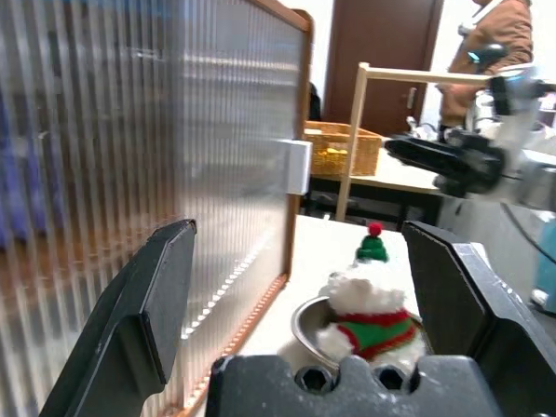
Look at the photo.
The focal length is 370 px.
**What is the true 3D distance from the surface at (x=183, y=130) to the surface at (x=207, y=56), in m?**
roughly 0.045 metres

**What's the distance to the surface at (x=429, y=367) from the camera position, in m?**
roughly 0.060 metres

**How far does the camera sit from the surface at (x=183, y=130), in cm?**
roughly 20.0 centimetres

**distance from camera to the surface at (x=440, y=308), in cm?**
roughly 8.7 centimetres

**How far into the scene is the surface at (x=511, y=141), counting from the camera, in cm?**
roughly 35.7 centimetres

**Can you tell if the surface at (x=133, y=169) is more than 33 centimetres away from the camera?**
nope

